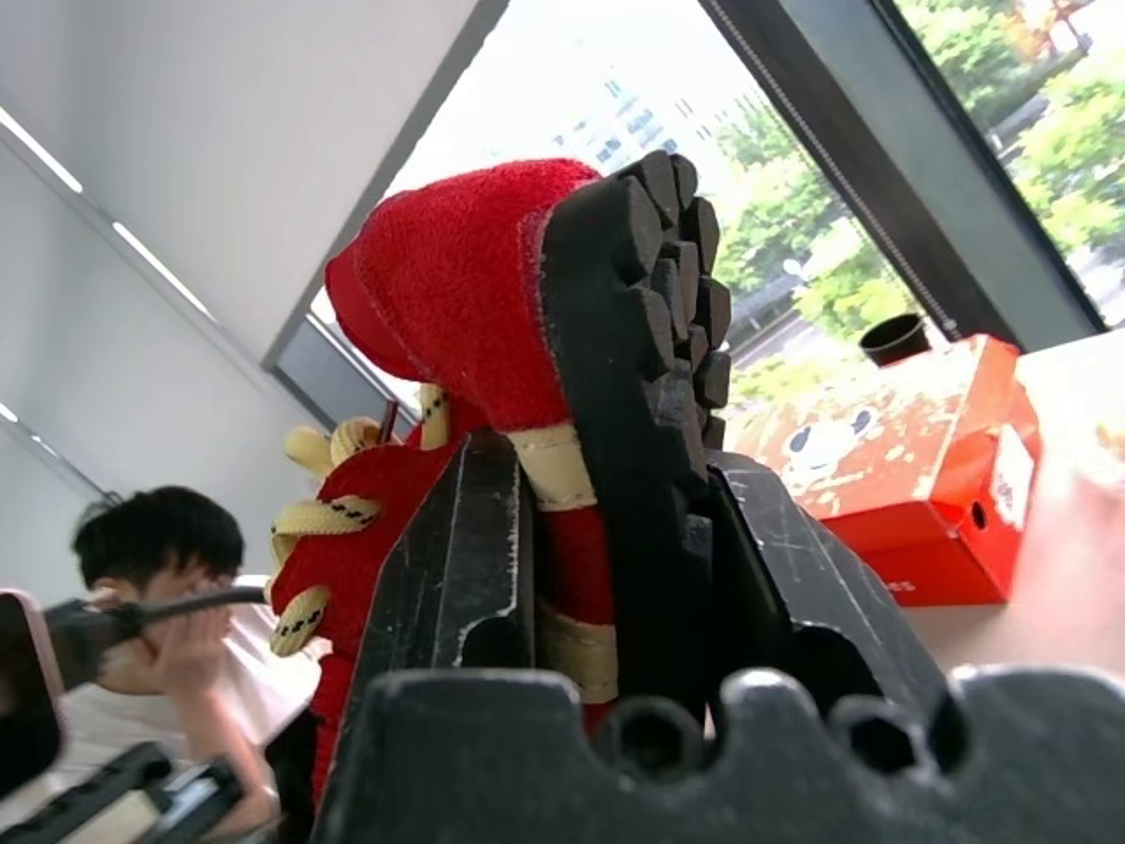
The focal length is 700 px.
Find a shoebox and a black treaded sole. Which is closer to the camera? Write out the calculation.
Shoebox: pixel (911, 458), depth ≈ 42.1 cm
Black treaded sole: pixel (635, 308), depth ≈ 7.1 cm
Comparison: 7.1 < 42.1
Answer: black treaded sole
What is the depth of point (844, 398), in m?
0.554
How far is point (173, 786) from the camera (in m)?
0.175
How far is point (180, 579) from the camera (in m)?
0.939
